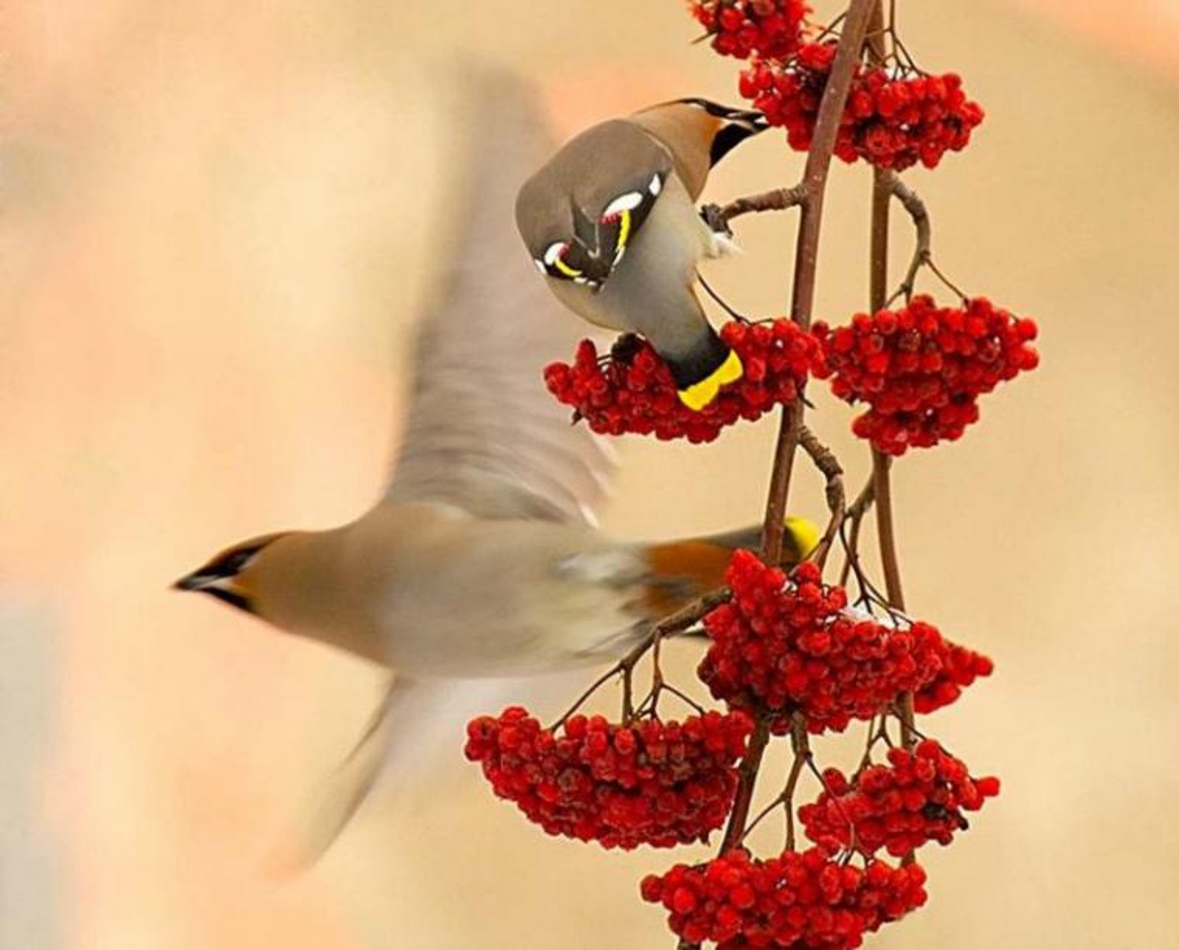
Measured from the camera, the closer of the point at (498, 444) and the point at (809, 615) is the point at (809, 615).
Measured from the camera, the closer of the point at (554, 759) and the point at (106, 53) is the point at (554, 759).
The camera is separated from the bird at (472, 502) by 77.2 centimetres.
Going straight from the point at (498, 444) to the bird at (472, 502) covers 1.9 centimetres.
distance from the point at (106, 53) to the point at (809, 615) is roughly 37.3 centimetres
